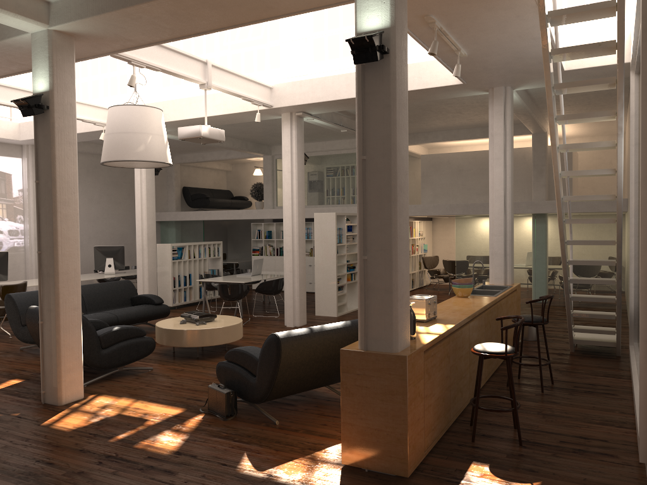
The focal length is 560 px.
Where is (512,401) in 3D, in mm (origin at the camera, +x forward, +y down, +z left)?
(6360, 1804, -2141)

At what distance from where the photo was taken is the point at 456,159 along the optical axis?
716 inches

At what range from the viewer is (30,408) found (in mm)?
7434

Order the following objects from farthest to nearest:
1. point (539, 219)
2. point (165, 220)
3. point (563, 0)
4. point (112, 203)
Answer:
point (165, 220) → point (112, 203) → point (539, 219) → point (563, 0)

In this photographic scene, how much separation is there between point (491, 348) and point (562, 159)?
12408 mm

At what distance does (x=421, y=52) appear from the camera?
11.9m

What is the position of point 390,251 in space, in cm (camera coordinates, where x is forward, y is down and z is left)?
(523, 8, -63)

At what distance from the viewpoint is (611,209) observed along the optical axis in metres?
14.9

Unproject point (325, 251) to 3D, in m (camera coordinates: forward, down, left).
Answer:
(14.60, 0.24, -0.04)

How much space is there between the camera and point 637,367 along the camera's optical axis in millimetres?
7644

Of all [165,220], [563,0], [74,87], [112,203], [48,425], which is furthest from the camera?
[165,220]

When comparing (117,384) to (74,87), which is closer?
(74,87)

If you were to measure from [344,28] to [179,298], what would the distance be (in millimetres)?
8812

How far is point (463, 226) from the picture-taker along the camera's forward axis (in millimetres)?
17109

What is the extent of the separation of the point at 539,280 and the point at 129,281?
36.9 feet

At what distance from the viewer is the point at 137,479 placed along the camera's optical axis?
5.30 metres

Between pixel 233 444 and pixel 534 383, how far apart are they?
4.66m

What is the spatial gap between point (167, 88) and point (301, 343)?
1097 cm

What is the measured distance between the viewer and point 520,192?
681 inches

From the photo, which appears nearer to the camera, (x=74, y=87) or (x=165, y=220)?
(x=74, y=87)

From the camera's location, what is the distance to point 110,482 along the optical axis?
17.2 ft

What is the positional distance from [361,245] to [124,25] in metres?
4.51

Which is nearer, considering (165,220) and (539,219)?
(539,219)
